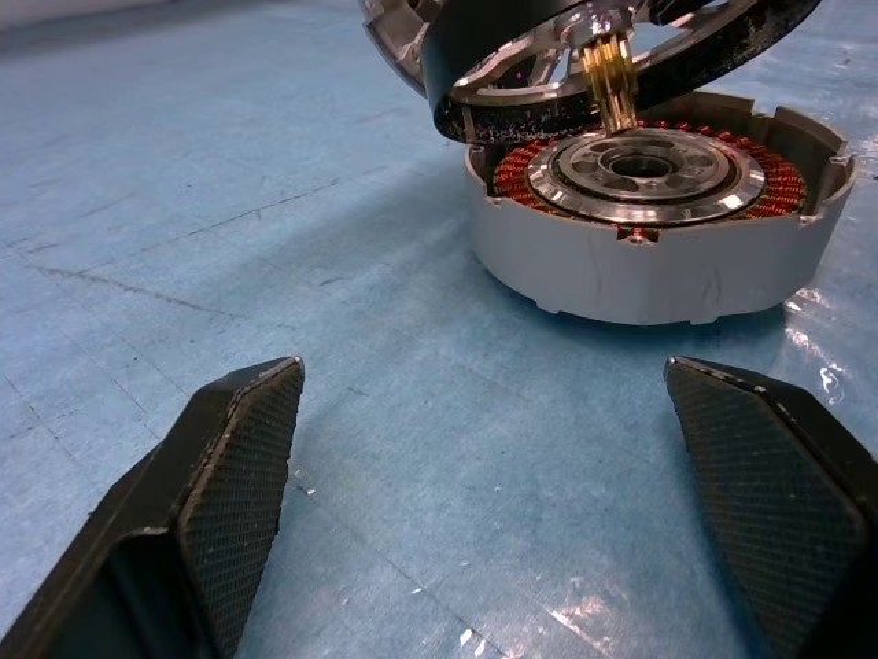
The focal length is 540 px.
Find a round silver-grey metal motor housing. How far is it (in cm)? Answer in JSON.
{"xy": [703, 268], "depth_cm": 11.2}
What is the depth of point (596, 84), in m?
0.098
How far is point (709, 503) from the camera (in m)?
0.090
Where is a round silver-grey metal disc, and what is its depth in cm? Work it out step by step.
Pixel: (648, 175)
Edge pixels: (528, 177), (763, 177)
Span in pixels = 763 - 528 = 235 px
Actual span ~ 5.9 cm
Depth = focal length * actual span / span in pixels = 540 * 5.9 / 235 = 13.6 cm
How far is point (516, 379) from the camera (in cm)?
12.3
